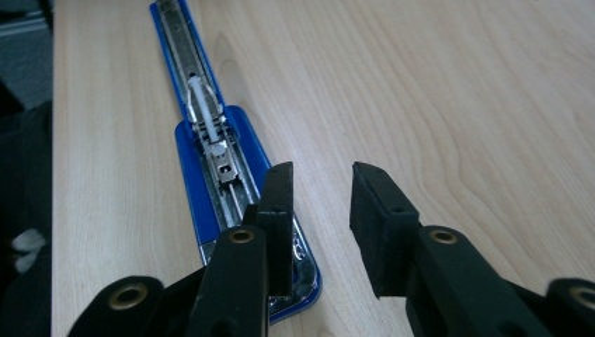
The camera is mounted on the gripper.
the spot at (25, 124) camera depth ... 11.5 inches
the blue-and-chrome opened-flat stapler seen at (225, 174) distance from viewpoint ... 6.4 inches
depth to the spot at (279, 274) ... 3.0 inches
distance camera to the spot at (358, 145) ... 8.1 inches
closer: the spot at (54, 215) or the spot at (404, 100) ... The spot at (54, 215)
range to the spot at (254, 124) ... 8.4 inches
